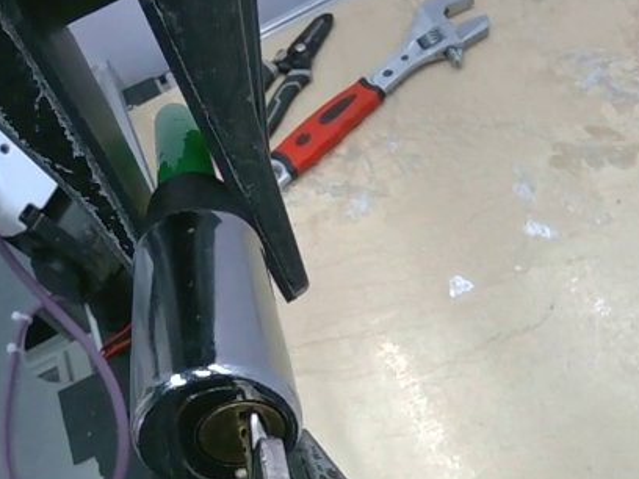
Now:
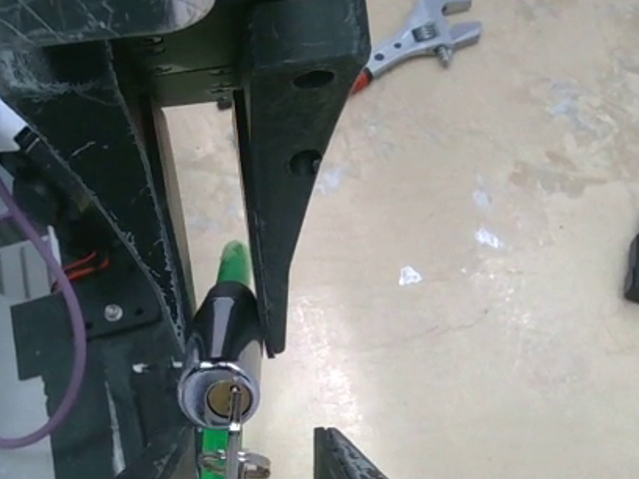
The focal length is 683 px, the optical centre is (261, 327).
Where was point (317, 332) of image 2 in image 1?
[370, 363]
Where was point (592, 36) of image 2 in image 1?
[611, 1]
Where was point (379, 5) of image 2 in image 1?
[379, 24]
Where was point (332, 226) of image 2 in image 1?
[369, 250]
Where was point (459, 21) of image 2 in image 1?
[464, 19]
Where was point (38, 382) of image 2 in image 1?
[92, 464]
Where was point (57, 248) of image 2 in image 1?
[95, 326]
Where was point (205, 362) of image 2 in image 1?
moved
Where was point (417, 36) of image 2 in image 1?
[423, 44]
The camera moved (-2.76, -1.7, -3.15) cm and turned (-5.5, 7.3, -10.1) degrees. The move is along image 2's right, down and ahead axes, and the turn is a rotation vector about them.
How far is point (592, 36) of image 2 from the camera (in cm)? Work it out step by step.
In image 1: (611, 1)
Lens distortion: small
Without the rotation = (611, 1) rotated by (5.5, -7.3, 10.1) degrees = (576, -1)
Shift in y = -1 − 36 = -37 px
Pixels from centre = -1 − 327 = -328 px
Depth = (focal length × move down − pixels from centre × move ahead) ÷ shift = (683 × (-1.7) − (-328) × (-3.15)) ÷ (-37) = (-1161.1 − 1033.2) ÷ (-37) = -2194.3 ÷ (-37) = 59.3 cm
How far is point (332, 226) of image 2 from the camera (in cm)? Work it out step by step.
In image 1: (369, 250)
Lens distortion: small
Without the rotation = (369, 250) rotated by (5.5, -7.3, 10.1) degrees = (300, 197)
Shift in x = 300 − 332 = -32 px
Pixels from centre = 300 − 261 = 39 px
Depth = (focal length × move right − pixels from centre × move ahead) ÷ shift = (683 × (-2.76) − 39 × (-3.15)) ÷ (-32) = (-1885.08 − (-122.85)) ÷ (-32) = -1762.23 ÷ (-32) = 55.1 cm
